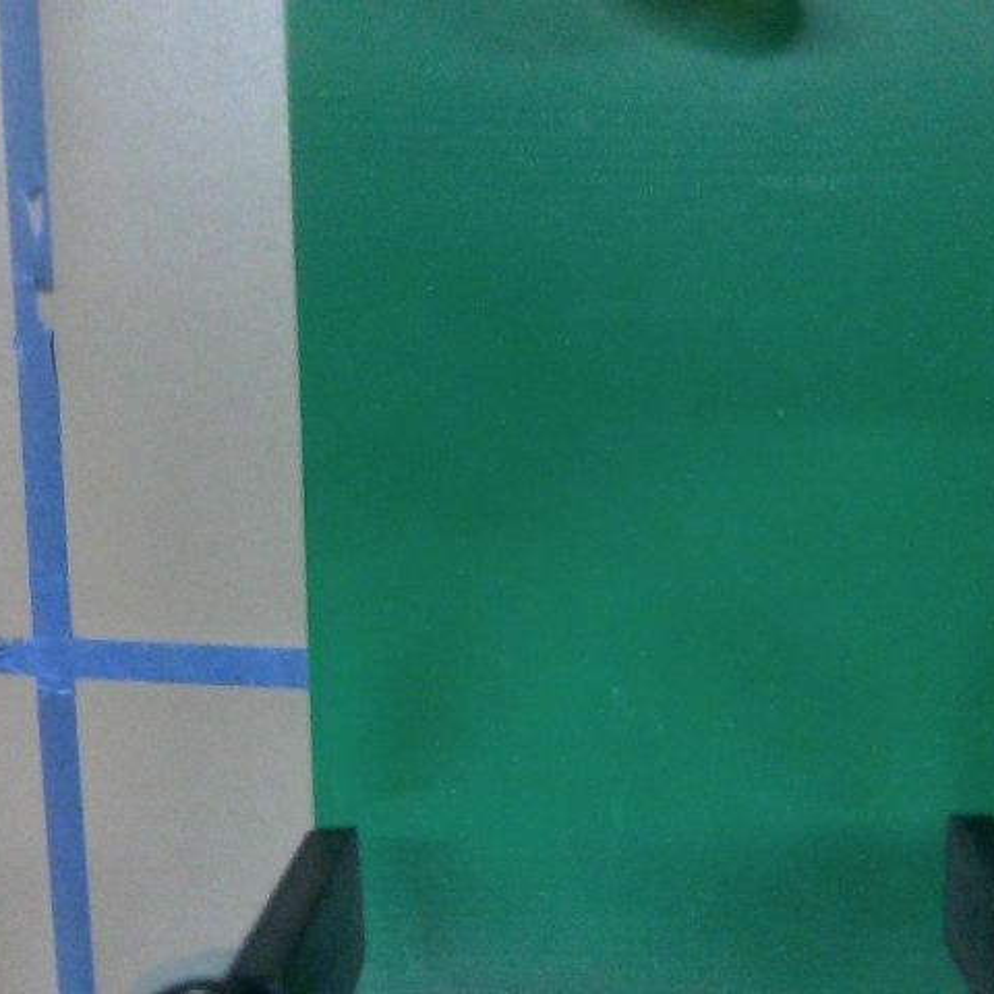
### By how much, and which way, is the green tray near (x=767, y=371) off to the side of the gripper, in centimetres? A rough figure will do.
right by 2 cm

